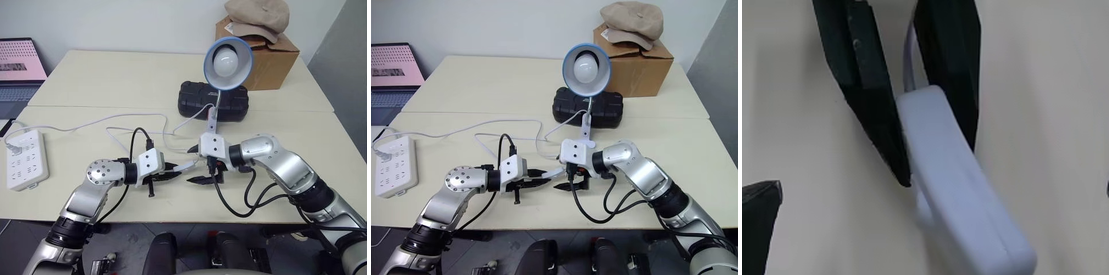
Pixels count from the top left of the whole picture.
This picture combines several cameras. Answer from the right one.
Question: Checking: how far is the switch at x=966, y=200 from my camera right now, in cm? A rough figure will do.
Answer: 11 centimeters

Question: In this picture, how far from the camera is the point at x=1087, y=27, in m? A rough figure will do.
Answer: 0.24 meters

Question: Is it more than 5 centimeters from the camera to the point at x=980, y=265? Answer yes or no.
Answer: Yes

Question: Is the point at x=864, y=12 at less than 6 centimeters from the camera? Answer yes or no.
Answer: No

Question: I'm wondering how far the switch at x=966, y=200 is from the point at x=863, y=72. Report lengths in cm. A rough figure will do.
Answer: 4 centimeters

